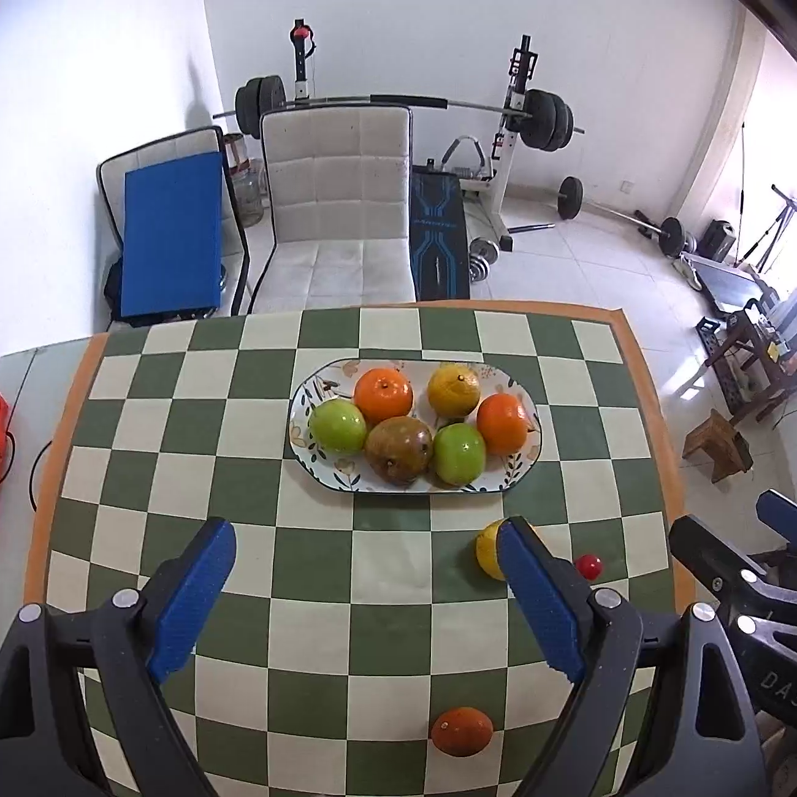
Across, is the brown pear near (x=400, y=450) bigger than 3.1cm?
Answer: Yes
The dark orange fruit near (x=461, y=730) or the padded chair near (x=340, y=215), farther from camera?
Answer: padded chair
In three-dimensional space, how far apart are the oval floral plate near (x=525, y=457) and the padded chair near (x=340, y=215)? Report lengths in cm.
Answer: 88.9
